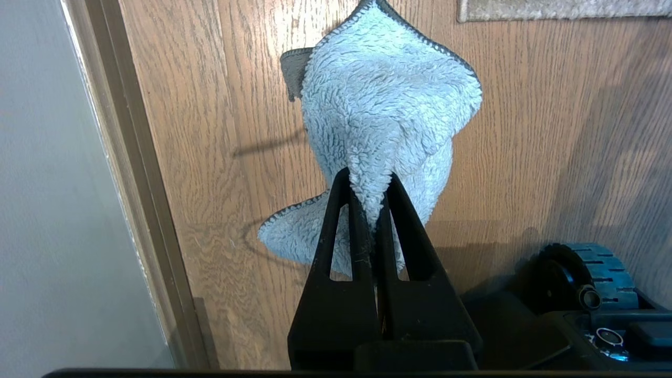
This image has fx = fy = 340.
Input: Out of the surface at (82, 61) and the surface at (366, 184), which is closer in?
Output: The surface at (366, 184).
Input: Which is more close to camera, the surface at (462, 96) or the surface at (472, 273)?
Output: The surface at (462, 96).
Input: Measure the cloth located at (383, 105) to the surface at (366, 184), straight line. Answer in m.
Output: Roughly 0.030 m.
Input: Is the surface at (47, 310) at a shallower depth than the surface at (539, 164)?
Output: Yes.
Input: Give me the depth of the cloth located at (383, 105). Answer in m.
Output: Roughly 0.120 m.
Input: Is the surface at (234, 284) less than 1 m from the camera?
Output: Yes.
